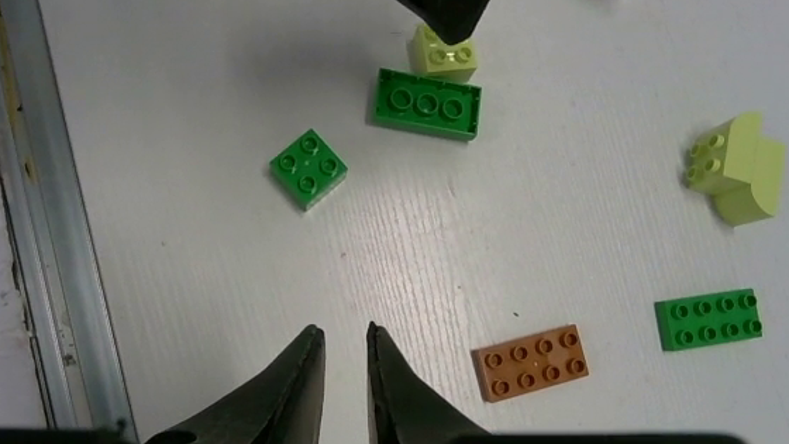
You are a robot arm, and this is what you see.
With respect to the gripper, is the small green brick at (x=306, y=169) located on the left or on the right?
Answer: Left, that's it.
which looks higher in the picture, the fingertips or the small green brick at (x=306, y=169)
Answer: In the picture, the small green brick at (x=306, y=169) appears higher than the fingertips.
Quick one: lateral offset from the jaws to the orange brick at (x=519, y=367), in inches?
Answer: It comes to 4 in to the right.
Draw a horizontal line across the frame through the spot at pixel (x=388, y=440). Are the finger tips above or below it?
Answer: In the frame, the finger tips are above the spot at pixel (x=388, y=440).
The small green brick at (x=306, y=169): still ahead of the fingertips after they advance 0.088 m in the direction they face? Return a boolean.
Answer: True
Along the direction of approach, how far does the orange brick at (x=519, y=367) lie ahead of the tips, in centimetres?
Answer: Looks like 8 cm.
